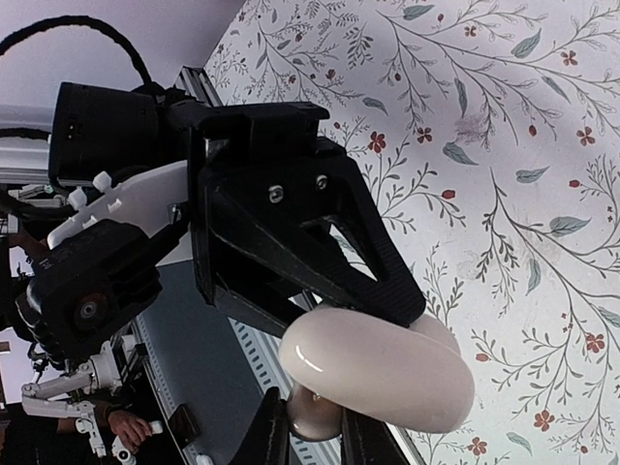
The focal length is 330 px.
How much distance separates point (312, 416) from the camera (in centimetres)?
7.6

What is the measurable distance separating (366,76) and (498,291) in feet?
0.74

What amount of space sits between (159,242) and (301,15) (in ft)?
1.16

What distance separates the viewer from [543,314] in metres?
0.19

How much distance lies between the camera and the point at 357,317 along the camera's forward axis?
0.08 m

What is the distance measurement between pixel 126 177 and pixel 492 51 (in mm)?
270

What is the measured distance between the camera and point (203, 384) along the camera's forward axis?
0.50 meters

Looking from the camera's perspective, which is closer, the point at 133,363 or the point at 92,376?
the point at 133,363

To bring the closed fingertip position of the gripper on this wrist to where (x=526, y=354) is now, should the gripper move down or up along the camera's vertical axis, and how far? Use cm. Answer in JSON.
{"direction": "down", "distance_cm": 4.0}

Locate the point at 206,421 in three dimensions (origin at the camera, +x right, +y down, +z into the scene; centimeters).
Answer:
(-18.5, 33.9, 50.0)

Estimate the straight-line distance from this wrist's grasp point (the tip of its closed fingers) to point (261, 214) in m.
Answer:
0.06

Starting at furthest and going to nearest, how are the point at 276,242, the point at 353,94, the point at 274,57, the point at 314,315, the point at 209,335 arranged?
the point at 209,335, the point at 274,57, the point at 353,94, the point at 276,242, the point at 314,315

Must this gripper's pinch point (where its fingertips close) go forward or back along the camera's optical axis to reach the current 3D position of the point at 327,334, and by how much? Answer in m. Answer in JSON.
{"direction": "back", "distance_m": 0.019}

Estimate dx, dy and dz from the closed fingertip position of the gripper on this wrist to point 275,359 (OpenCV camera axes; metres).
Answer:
(-0.044, 0.101, 0.278)

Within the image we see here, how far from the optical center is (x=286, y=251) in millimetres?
103

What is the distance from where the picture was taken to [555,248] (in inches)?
7.49

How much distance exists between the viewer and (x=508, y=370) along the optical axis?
20.9 cm

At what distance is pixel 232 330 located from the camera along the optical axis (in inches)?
17.03

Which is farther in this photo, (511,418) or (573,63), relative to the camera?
(511,418)

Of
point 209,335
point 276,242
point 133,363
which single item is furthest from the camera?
point 133,363

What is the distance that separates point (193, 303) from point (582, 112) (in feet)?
1.79

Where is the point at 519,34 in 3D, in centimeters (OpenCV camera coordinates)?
(16.6, -15.6, 19.5)

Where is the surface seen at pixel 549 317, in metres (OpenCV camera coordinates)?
(0.173, 0.063, 0.191)

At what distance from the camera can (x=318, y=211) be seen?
13.4 centimetres

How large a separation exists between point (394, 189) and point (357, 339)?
222 mm

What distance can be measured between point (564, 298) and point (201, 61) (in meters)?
0.66
